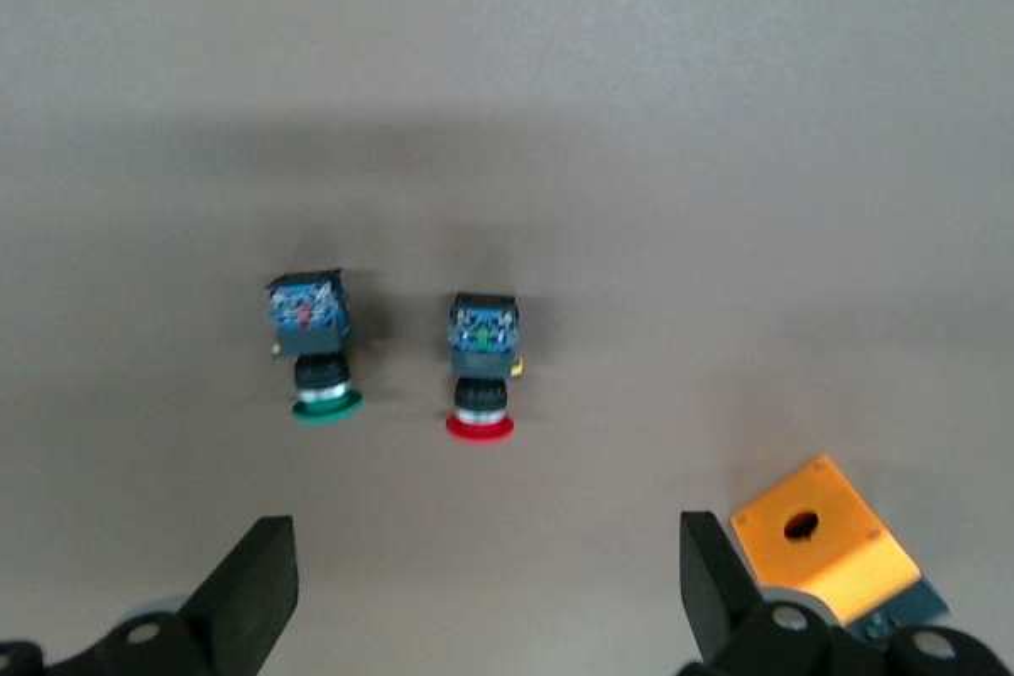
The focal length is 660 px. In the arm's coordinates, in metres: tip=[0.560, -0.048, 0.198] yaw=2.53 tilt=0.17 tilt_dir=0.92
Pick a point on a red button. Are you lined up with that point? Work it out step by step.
Red button: pixel (480, 362)
Where the gripper would land: (509, 292)
Offset right in the image: about -0.015 m
Offset up in the image: about -0.031 m
Image right, in the arm's axes = (cos(yaw), sin(yaw)) = (cos(2.53), sin(2.53)) = (-0.819, 0.574)
Image up, in the arm's axes = (-sin(yaw), cos(yaw)) = (-0.574, -0.819)
Move = offset right * image right + offset up * image up = -0.015 * (-0.819, 0.574) + (-0.031) * (-0.574, -0.819) = (0.030, 0.017) m
New position = tip + move = (0.560, -0.048) + (0.030, 0.017) = (0.590, -0.031) m
Length of the move = sqrt(0.030^2 + 0.017^2) = 0.034 m
Lined up (within 0.02 m)? 0.034 >= 0.02, so no
